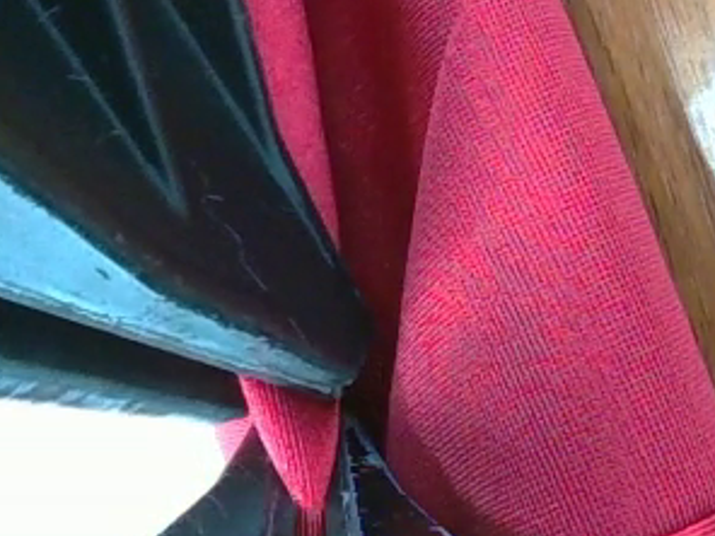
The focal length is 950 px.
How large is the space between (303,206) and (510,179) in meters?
0.024

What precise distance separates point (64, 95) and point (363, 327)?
48 millimetres

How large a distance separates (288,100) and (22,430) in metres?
0.170

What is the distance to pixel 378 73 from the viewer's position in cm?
11.6

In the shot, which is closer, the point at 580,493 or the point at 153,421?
the point at 580,493

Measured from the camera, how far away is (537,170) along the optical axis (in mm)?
102

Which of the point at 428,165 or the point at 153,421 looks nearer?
the point at 428,165

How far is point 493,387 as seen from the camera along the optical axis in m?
0.102

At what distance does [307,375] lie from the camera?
10.7 cm

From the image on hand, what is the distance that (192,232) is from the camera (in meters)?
0.090

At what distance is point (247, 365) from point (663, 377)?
0.142 ft

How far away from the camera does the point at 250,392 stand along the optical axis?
11.3cm

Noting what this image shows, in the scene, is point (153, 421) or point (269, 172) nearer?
point (269, 172)

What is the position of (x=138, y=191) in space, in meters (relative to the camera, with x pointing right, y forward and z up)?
(-0.020, 0.085, 0.007)

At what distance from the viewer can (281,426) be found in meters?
0.112

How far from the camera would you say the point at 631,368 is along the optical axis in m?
0.098

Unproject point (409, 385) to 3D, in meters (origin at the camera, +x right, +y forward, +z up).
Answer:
(0.006, 0.107, -0.013)

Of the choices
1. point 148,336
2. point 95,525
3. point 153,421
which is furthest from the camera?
point 95,525

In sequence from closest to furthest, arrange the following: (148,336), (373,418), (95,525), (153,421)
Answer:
(148,336) → (373,418) → (153,421) → (95,525)

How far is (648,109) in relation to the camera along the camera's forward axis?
108 millimetres

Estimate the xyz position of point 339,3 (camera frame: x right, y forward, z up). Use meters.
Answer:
(-0.002, 0.119, 0.033)

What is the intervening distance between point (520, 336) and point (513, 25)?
34mm

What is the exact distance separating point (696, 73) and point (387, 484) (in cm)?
5.6
